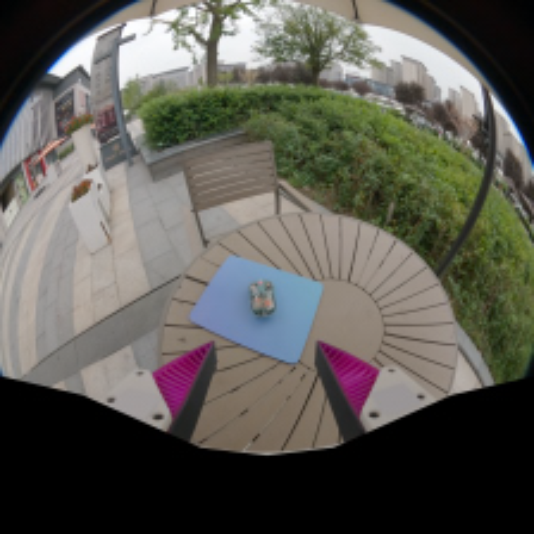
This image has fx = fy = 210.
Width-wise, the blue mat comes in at 10.1 in.
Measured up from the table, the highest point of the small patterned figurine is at 1.4 in.
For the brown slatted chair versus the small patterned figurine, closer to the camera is the small patterned figurine.
